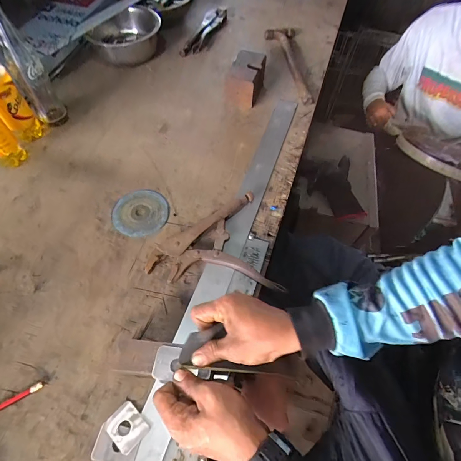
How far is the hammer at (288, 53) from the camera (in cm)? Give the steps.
Opposite edges: (269, 28), (312, 104)
Physical size parallel to the image plane ≈ 21.1 cm
Size in the image = √((312 - 269)² + (104 - 28)²) = 87 px
Focal length ≈ 300 px
Distance from the camera = focal length × physical size / size in the image = 300 × 21.1 / 87 = 72.8 cm
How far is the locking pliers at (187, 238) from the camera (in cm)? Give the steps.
Opposite edges: (145, 267), (284, 290)
Physical size parallel to the image plane ≈ 22.5 cm
Size in the image = √((284 - 145)² + (290 - 267)²) = 141 px
Distance from the camera = focal length × physical size / size in the image = 300 × 22.5 / 141 = 47.9 cm
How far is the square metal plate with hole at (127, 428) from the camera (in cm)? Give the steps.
Opposite edges: (141, 413), (112, 442)
Physical size parallel to the image plane ≈ 5.0 cm
Size in the image = √((141 - 112)² + (442 - 413)²) = 41 px
Distance from the camera = focal length × physical size / size in the image = 300 × 5.0 / 41 = 36.6 cm
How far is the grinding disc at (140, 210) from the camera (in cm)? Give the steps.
Opposite edges: (111, 213), (169, 213)
Physical size parallel to the image plane ≈ 10.2 cm
Size in the image = 169 - 111 = 58 px
Distance from the camera = focal length × physical size / size in the image = 300 × 10.2 / 58 = 52.8 cm
